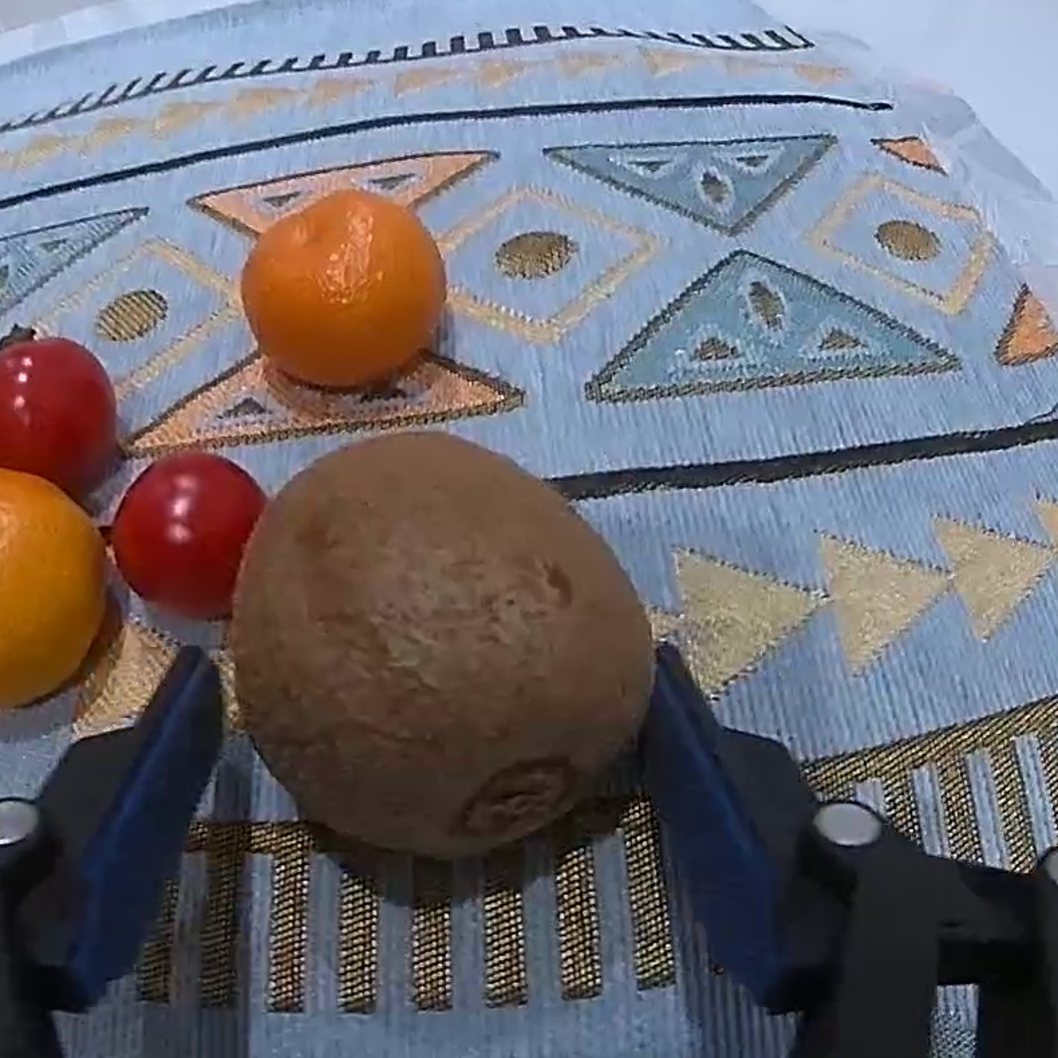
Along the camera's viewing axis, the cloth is 17.6 cm out.
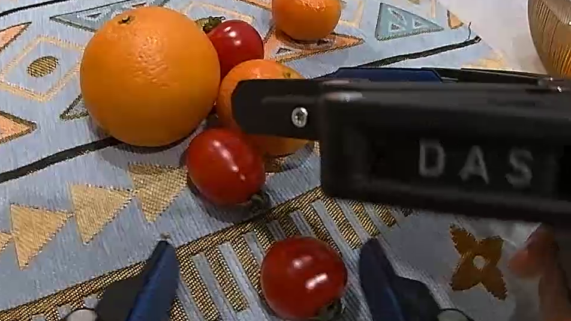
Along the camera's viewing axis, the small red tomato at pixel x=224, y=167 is 13.2 cm out.
